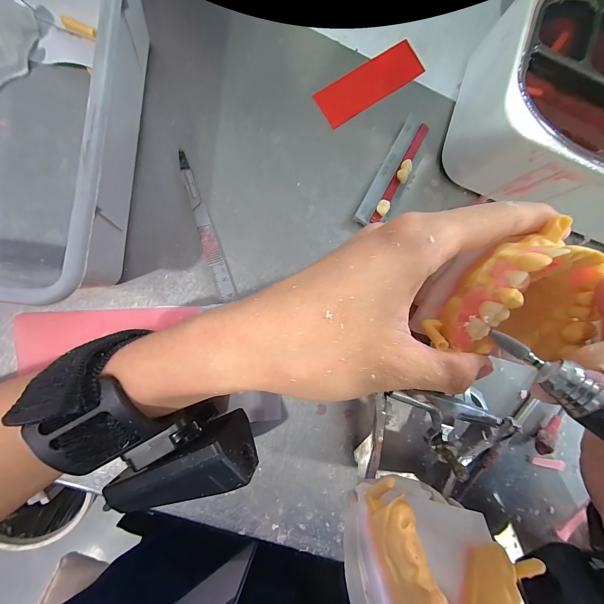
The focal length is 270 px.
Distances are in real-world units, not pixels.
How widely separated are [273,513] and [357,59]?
30.7cm

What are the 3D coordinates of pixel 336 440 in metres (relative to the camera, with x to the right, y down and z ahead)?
(0.023, 0.090, 0.177)

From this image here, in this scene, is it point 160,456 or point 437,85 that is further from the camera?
point 437,85

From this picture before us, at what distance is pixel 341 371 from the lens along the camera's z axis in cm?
10.1

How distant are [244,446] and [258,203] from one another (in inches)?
5.55

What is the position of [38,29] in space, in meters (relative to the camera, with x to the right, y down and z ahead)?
(-0.147, -0.152, 0.152)

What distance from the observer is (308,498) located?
6.95 inches

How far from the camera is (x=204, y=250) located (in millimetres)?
164

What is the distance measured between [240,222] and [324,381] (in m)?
0.12

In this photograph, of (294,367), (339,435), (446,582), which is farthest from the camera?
(339,435)

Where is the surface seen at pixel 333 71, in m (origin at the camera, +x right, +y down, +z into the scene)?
(0.022, -0.157, 0.185)

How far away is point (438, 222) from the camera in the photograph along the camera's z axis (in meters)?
0.10

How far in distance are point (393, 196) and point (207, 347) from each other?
0.15m

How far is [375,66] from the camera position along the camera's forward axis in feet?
0.62

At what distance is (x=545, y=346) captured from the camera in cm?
12.5

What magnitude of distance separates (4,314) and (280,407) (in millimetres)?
164

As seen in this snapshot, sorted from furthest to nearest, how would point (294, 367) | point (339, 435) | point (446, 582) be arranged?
point (339, 435) > point (446, 582) > point (294, 367)

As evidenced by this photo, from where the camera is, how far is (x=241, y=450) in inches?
5.31

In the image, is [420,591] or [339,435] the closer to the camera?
[420,591]

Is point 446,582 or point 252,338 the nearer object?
point 252,338

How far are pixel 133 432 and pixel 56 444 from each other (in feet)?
0.08

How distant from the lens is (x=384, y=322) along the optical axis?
0.10 meters

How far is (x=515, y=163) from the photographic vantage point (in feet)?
0.52
